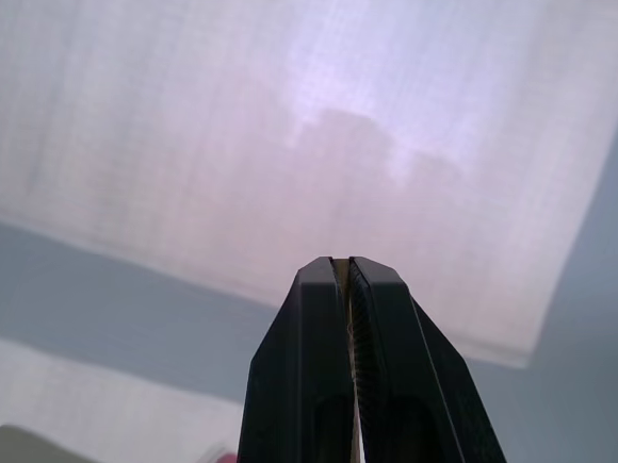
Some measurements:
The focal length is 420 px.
- the surface at (316,318) → the surface at (263,359) length: 0.011 m
- depth of the surface at (336,315): 0.072 m
- d(the surface at (265,373), the surface at (336,315)): 0.015 m
- the surface at (444,348) observed depth: 0.070 m
- 3D distance between the surface at (322,302) and the surface at (444,348): 0.022 m
